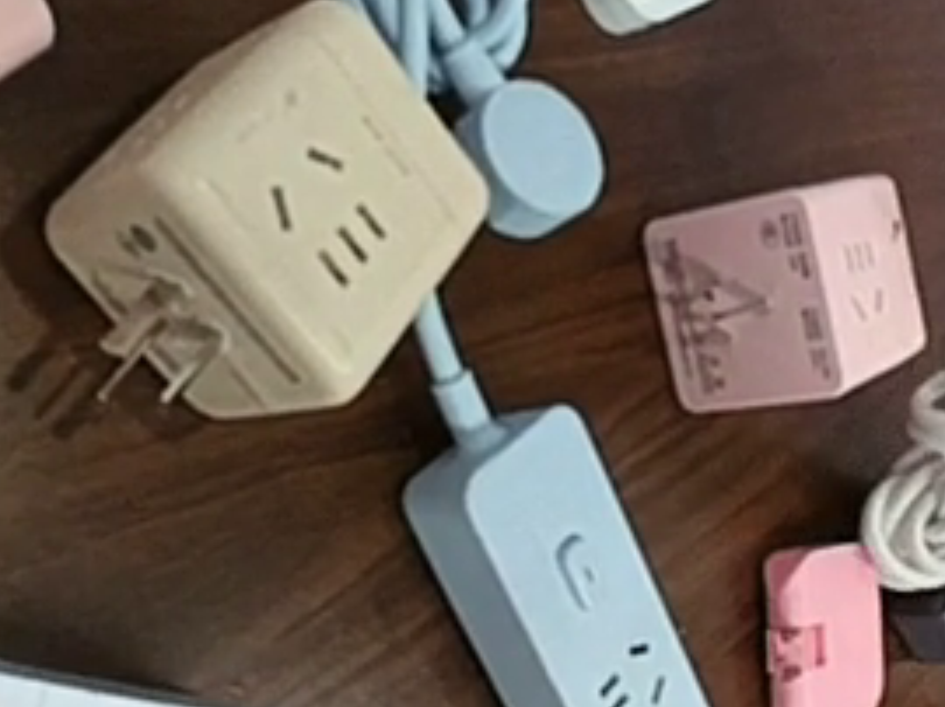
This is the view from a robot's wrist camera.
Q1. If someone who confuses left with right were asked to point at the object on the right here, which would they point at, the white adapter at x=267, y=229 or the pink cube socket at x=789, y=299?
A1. the white adapter

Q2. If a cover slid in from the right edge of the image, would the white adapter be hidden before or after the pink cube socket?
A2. after

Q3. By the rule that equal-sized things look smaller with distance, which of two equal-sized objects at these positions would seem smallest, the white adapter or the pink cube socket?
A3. the pink cube socket

